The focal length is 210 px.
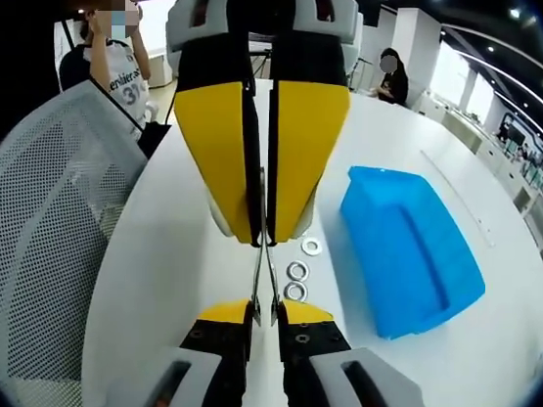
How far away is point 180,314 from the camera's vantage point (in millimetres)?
131

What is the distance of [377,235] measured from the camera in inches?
6.02

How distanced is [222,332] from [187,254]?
11.4cm

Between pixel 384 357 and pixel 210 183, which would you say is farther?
pixel 384 357

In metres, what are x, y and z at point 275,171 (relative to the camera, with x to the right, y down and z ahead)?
(0.001, -0.009, 0.055)

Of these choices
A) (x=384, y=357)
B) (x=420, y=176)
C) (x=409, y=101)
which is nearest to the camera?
(x=384, y=357)

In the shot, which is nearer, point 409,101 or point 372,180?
point 372,180

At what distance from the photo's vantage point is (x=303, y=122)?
5.1cm

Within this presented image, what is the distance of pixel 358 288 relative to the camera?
6.40 inches

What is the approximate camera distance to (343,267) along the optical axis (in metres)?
0.177

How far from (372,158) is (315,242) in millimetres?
226

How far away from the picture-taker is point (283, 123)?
2.00 inches

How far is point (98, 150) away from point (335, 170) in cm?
32.5

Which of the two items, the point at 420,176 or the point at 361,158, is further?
the point at 361,158

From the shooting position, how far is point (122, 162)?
226 mm

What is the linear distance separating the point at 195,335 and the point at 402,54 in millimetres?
4809

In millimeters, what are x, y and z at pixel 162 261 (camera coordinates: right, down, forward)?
(-96, 51, 160)

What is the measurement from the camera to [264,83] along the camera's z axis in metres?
0.623

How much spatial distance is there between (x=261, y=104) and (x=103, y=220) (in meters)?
0.413

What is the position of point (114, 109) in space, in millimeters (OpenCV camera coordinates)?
(-211, -129, 198)

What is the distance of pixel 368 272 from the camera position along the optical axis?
0.533 ft

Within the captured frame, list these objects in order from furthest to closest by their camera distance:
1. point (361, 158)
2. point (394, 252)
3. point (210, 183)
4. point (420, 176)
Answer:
point (361, 158) → point (420, 176) → point (394, 252) → point (210, 183)
